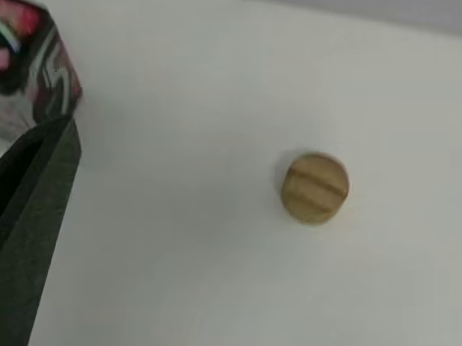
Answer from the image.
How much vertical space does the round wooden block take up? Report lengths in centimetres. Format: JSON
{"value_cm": 2.3}
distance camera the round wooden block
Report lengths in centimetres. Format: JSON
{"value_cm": 31.5}
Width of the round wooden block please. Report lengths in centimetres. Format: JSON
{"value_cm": 3.1}
